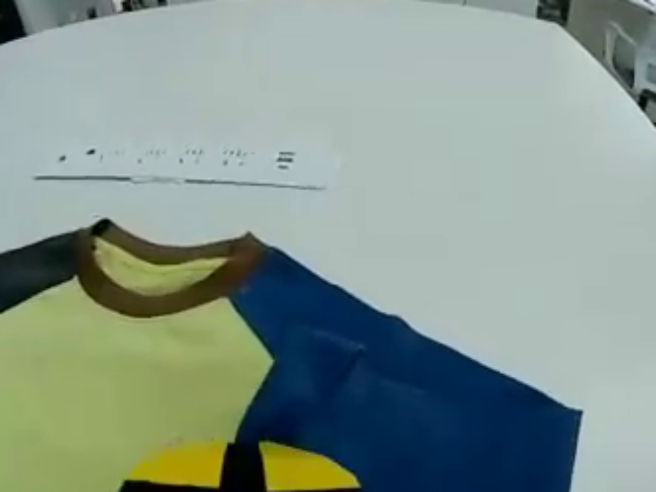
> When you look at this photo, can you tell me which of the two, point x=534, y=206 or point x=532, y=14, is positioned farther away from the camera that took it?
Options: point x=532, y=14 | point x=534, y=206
point x=532, y=14
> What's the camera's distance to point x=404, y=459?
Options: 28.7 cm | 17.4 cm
17.4 cm
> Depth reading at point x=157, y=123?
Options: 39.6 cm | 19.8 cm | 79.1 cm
39.6 cm
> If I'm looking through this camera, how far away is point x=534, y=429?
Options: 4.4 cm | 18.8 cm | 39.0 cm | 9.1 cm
18.8 cm
